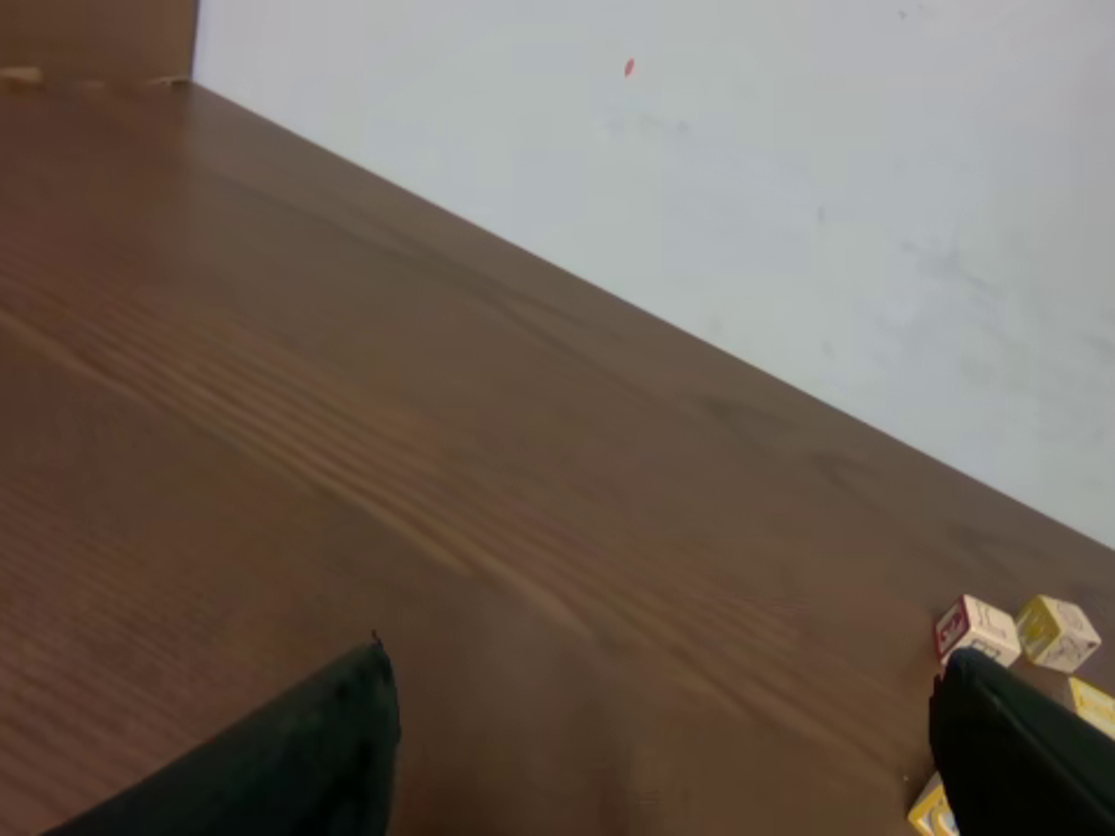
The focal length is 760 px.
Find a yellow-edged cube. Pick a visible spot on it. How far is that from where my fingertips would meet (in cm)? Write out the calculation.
Where the fingertips would meet: at (660, 687), depth ~ 9.5 cm
Yellow-edged cube: at (1058, 635), depth ~ 42.5 cm
Forward = object depth - fingertip depth = 42.5 - 9.5 = 33.0 cm
Right of the fingertips ~ 22.2 cm
Down from the fingertips ~ 8.8 cm
Distance = sqrt(forward**2 + right**2 + down**2) = sqrt(33.0**2 + 22.2**2 + 8.8**2) = 40.7 cm
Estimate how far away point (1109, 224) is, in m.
0.521
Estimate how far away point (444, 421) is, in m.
0.405
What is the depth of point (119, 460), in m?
0.301
